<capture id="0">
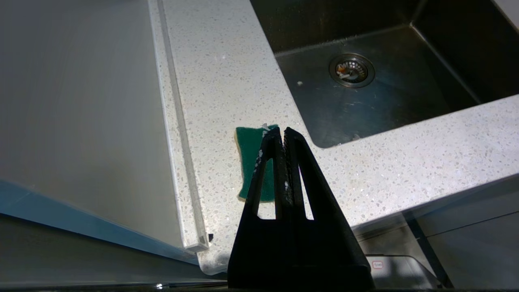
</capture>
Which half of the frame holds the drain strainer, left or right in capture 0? right
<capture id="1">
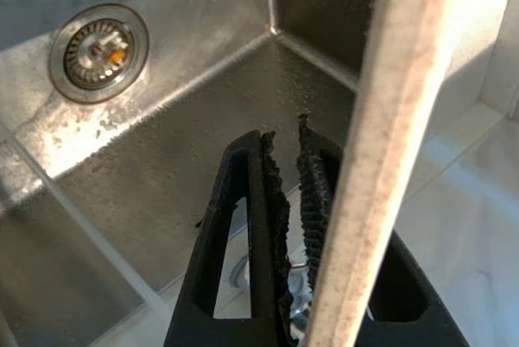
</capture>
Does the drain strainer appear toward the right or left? left
